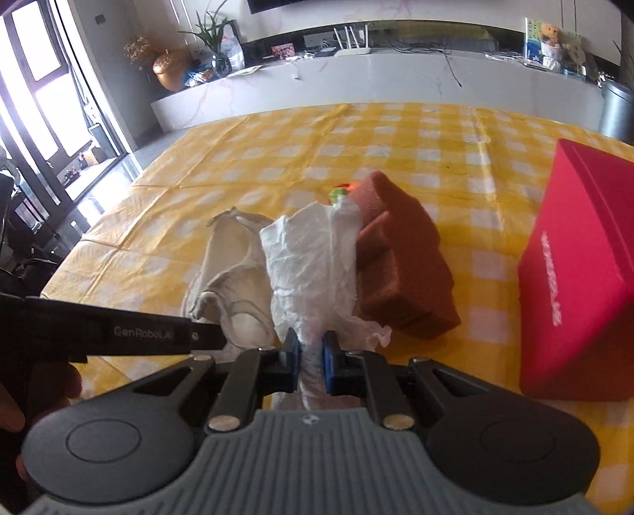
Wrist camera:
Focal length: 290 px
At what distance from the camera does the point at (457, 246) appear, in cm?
23.2 centimetres.
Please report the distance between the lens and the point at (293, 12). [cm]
135.4 centimetres.
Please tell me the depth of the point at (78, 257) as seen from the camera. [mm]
369 millimetres.
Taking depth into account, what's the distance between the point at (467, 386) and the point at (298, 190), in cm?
29.1 centimetres.
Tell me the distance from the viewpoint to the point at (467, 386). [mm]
68 millimetres.
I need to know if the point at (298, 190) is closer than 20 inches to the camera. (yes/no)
Yes.
